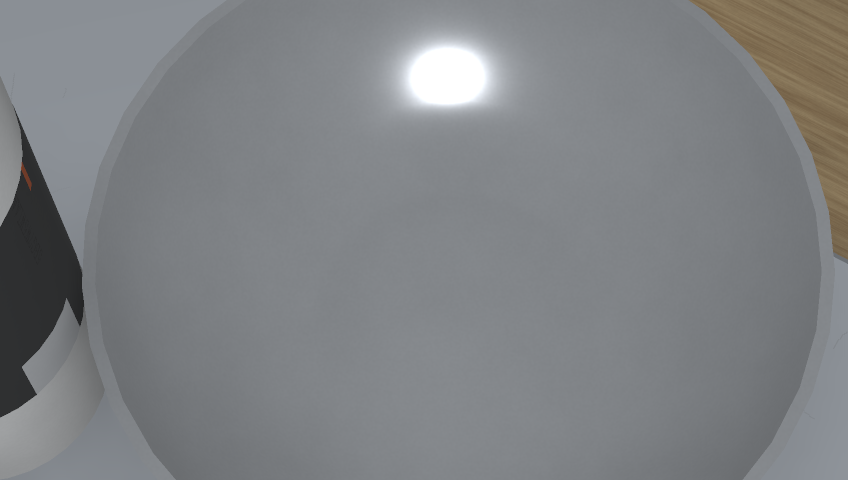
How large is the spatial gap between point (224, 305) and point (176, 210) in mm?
26

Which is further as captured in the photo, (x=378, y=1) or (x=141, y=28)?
(x=141, y=28)

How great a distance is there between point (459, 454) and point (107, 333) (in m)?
0.09

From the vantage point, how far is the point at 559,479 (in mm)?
485

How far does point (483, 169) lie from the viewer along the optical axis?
1.704 feet

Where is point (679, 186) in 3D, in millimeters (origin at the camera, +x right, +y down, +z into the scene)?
(63, -13, 503)

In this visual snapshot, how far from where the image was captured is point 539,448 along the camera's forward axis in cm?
49.1

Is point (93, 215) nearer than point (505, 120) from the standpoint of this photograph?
Yes

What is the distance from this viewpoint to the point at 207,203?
49.9 cm

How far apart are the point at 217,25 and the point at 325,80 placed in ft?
0.12

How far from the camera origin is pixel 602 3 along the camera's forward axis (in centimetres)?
49.9

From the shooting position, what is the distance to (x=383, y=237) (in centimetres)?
51.3

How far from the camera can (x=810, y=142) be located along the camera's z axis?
56.7cm

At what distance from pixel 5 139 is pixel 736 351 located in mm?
185

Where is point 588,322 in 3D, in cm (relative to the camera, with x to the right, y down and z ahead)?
(4.0, 2.0, 50.4)

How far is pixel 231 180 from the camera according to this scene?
504mm

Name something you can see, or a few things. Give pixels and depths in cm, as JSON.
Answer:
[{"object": "bowl", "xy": [458, 247], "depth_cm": 51.2}]

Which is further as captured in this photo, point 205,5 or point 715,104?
point 205,5
